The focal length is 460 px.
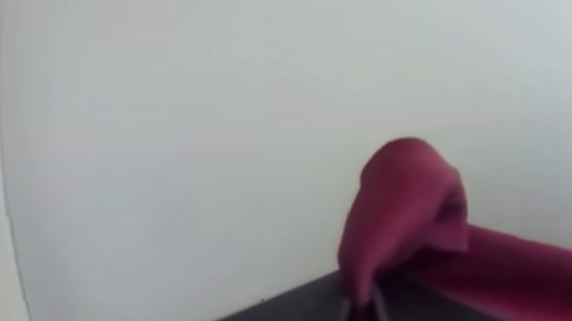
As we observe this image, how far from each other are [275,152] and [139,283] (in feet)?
0.913

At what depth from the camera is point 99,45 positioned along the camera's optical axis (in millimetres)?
693

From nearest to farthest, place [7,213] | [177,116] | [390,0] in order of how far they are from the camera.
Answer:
[390,0], [177,116], [7,213]

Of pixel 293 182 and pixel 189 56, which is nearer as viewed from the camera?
pixel 293 182

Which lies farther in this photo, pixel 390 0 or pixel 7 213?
pixel 7 213

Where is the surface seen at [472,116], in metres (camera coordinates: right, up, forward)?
(0.214, 0.051, 0.495)

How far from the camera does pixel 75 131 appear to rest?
2.262 ft

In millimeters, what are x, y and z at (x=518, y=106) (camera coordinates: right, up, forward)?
(268, 64, 479)

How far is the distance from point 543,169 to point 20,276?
33.54 inches

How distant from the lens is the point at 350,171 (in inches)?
20.99

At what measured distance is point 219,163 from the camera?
0.594 metres

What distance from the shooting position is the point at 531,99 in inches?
18.68

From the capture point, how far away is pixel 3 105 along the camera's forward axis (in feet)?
2.536

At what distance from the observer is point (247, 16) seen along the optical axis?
1.987ft

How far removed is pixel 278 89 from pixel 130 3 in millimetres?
313

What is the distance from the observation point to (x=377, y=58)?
540 mm

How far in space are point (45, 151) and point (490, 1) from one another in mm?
724

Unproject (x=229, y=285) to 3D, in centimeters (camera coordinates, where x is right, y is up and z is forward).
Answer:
(-7.6, -16.0, 57.1)

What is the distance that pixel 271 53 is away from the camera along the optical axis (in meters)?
0.587

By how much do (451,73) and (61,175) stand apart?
611mm

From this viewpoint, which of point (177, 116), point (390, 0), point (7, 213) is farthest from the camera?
point (7, 213)

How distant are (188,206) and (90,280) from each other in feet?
0.731

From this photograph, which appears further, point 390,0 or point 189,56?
point 189,56
